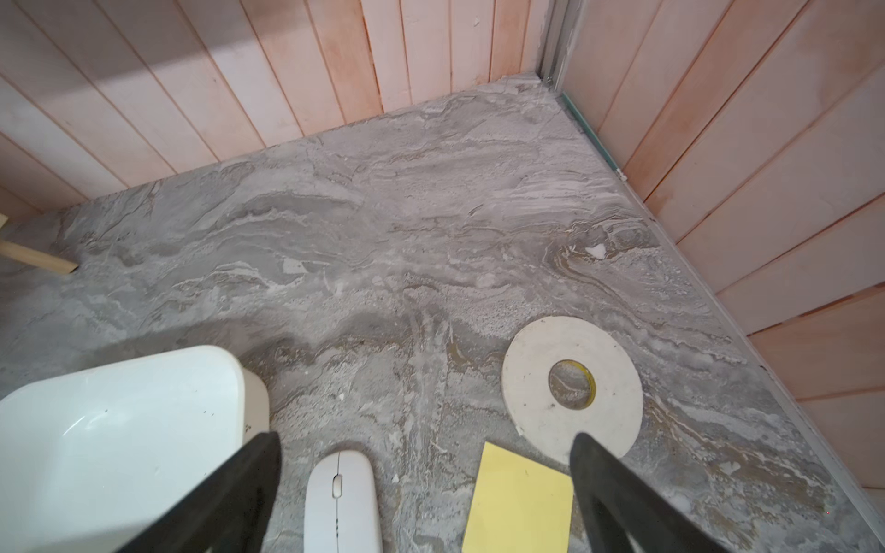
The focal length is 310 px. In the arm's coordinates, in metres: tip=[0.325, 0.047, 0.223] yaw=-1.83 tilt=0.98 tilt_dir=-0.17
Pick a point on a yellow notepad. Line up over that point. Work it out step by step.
Yellow notepad: at (521, 508)
Spot straight below the gripper: (455, 457)
Gap right in the picture: about 0.052 m
Gap up in the picture: about -0.033 m
Picture right, in the arm's axes = (cos(yaw), sin(yaw)) = (cos(-1.83), sin(-1.83)) = (-0.256, -0.967)
Picture up, in the arm's axes = (-sin(yaw), cos(yaw)) = (0.967, -0.256)
Move = gap right * picture right + gap up * picture up = 0.052 * (-0.256, -0.967) + (-0.033) * (0.967, -0.256) = (-0.045, -0.042) m
New position = tip + move = (0.325, 0.047) + (-0.045, -0.042) = (0.280, 0.005) m
Distance to move = sqrt((-0.045)^2 + (-0.042)^2) = 0.062 m
Already lined up (within 0.02 m)? 0.062 >= 0.02, so no
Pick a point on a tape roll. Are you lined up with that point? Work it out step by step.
Tape roll: at (551, 340)
Spot straight below the gripper: (455, 457)
Gap right in the picture: about 0.098 m
Gap up in the picture: about 0.095 m
Picture right, in the arm's axes = (cos(yaw), sin(yaw)) = (cos(-1.83), sin(-1.83)) = (-0.256, -0.967)
Picture up, in the arm's axes = (-sin(yaw), cos(yaw)) = (0.967, -0.256)
Move = gap right * picture right + gap up * picture up = 0.098 * (-0.256, -0.967) + 0.095 * (0.967, -0.256) = (0.067, -0.119) m
New position = tip + move = (0.325, 0.047) + (0.067, -0.119) = (0.392, -0.072) m
Distance to move = sqrt(0.067^2 + (-0.119)^2) = 0.137 m
Lined up (within 0.02 m)? 0.137 >= 0.02, so no
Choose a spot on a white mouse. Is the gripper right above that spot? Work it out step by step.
White mouse: at (342, 525)
Spot straight below the gripper: (455, 457)
Gap right in the picture: about -0.089 m
Gap up in the picture: about -0.044 m
Picture right, in the arm's axes = (cos(yaw), sin(yaw)) = (cos(-1.83), sin(-1.83)) = (-0.256, -0.967)
Picture up, in the arm's axes = (-sin(yaw), cos(yaw)) = (0.967, -0.256)
Move = gap right * picture right + gap up * picture up = -0.089 * (-0.256, -0.967) + (-0.044) * (0.967, -0.256) = (-0.020, 0.097) m
New position = tip + move = (0.325, 0.047) + (-0.020, 0.097) = (0.305, 0.144) m
Distance to move = sqrt((-0.020)^2 + 0.097^2) = 0.099 m
Lined up (within 0.02 m)? 0.099 >= 0.02, so no
